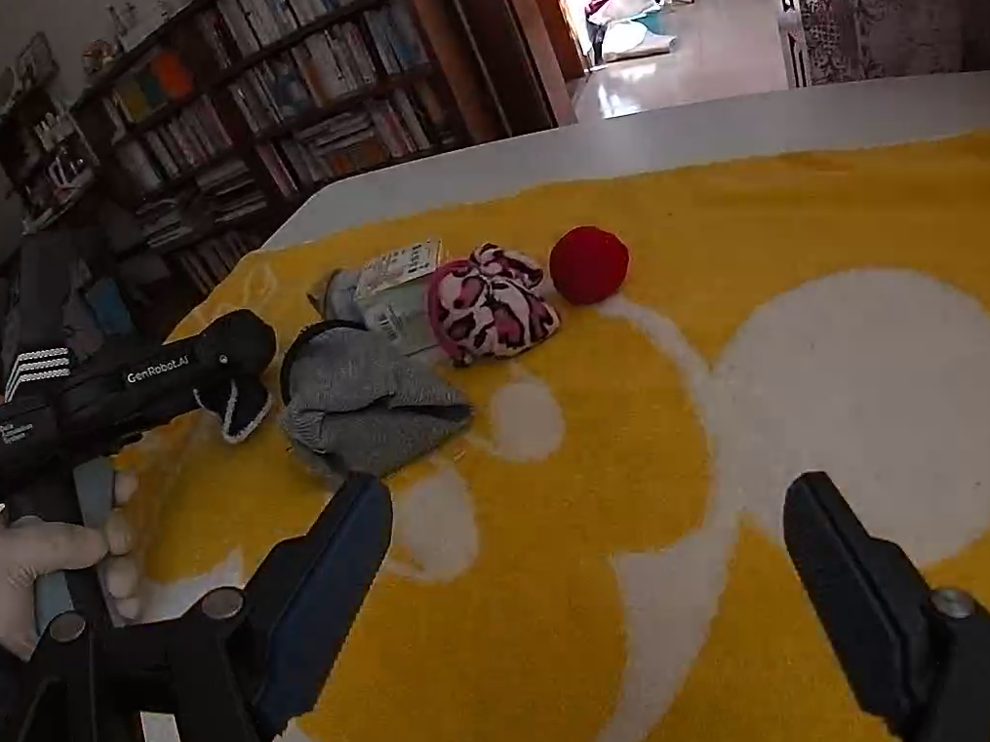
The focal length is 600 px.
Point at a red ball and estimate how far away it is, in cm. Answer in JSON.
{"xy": [589, 264], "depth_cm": 29.5}
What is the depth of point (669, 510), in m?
0.205
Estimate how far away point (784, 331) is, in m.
0.255
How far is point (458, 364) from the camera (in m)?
0.299
